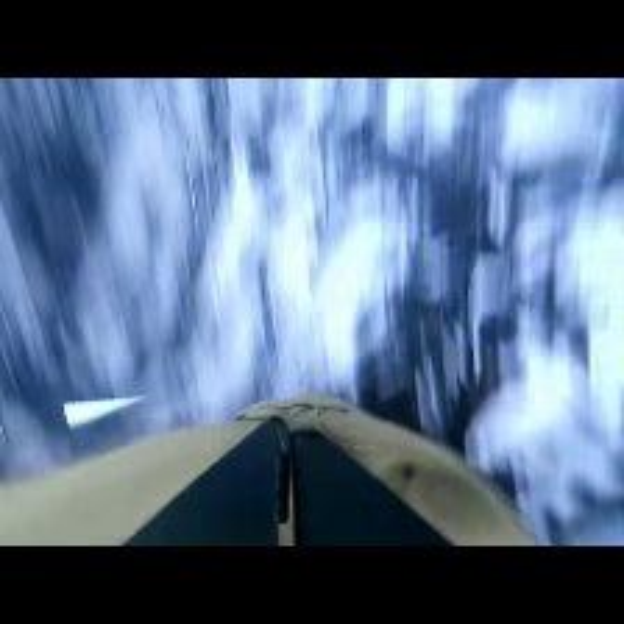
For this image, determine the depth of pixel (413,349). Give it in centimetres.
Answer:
around 25.3 centimetres
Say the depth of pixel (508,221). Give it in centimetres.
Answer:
around 23.4 centimetres
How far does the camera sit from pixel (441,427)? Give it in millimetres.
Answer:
around 254 millimetres
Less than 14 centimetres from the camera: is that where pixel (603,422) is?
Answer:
no
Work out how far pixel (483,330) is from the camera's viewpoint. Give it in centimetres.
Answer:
around 24.3 centimetres
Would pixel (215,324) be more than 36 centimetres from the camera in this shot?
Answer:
no
